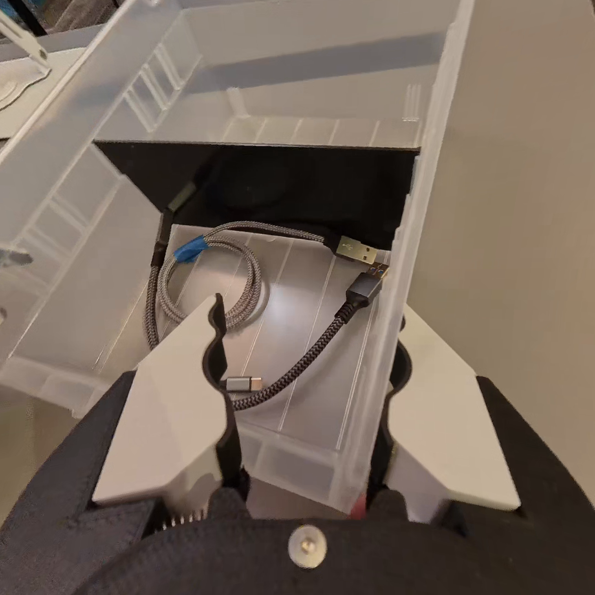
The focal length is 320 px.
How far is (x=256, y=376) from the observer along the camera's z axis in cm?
19.6

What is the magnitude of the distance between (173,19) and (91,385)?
0.268 meters

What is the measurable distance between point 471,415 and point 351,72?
10.90 inches

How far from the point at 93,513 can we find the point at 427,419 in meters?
0.071

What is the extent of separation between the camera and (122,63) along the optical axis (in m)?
0.232

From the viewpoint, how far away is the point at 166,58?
0.854 ft

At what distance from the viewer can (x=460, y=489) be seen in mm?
57

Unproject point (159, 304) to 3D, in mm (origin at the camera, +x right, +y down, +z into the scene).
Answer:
(-100, 7, 234)

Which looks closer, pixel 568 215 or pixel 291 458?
pixel 291 458

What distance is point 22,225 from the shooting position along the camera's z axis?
18.6cm

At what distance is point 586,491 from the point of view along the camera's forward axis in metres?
0.133

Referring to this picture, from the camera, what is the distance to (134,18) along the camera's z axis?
9.31 inches

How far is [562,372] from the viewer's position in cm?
15.8

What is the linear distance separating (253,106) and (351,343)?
0.246m

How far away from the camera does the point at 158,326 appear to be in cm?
22.8

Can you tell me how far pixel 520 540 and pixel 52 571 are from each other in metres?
0.077

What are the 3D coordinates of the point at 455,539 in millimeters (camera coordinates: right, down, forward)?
(25, 39, 46)

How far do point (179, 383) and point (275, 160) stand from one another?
134mm

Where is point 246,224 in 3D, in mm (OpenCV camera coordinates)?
(-35, -49, 227)
